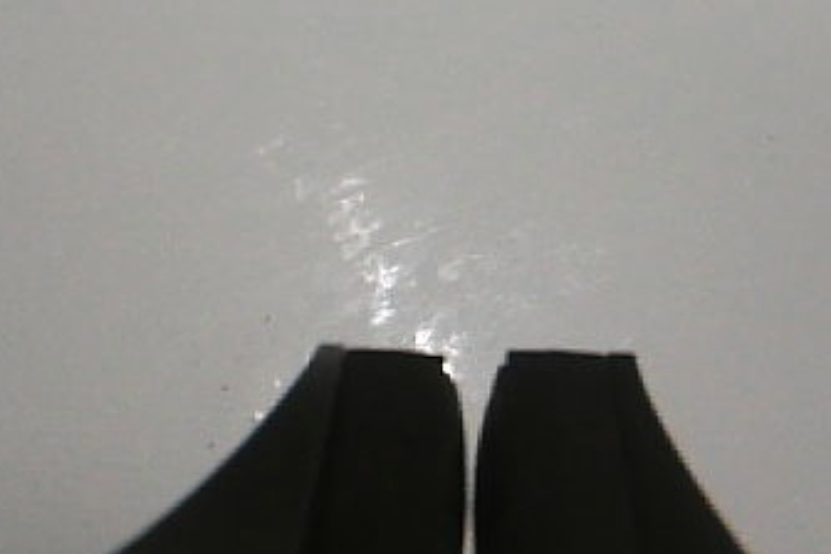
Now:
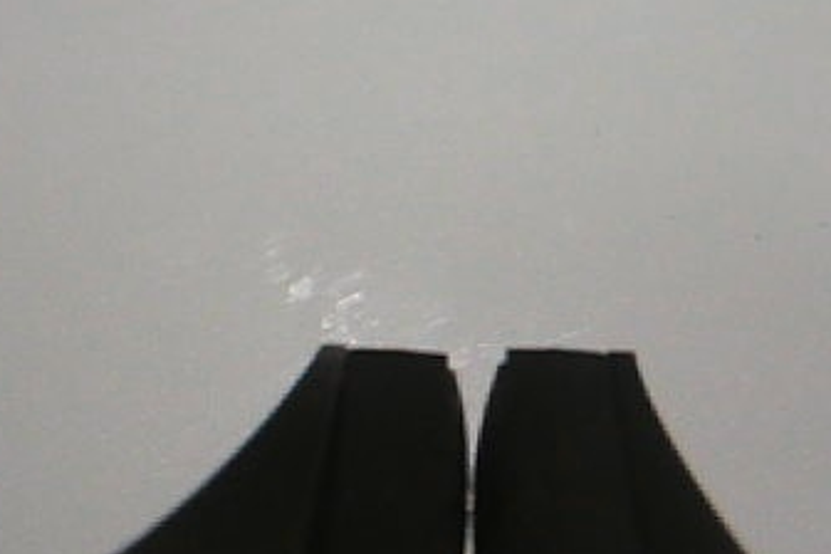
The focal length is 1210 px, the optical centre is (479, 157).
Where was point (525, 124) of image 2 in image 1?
[527, 17]
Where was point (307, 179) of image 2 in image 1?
[295, 75]
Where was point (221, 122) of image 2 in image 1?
[202, 12]
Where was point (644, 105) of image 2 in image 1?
out of view
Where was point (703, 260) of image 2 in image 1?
[716, 165]
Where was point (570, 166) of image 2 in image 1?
[574, 63]
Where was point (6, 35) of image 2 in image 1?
out of view
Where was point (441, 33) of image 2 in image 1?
out of view
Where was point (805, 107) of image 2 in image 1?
out of view
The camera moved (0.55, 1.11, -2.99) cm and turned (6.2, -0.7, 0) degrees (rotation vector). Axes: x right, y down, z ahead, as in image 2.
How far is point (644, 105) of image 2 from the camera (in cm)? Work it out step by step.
Match in image 1: out of view, so can't triangulate
Estimated depth ~ 55.0 cm
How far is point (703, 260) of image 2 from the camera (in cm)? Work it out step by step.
Match in image 1: (716, 165)
Lens distortion: small
With the camera's turn undone = (716, 165) rotated by (-6.2, 0.7, 0) degrees = (733, 297)
Shift in y = 297 - 260 = 37 px
Pixels from centre = 297 - 157 = 140 px
Depth = (focal length * move down - pixels from centre * move ahead) / shift = (1210 * 1.11 - 140 * (-2.99)) / 37 = (1343.1 - (-418.6)) / 37 = 1761.7 / 37 = 47.6 cm
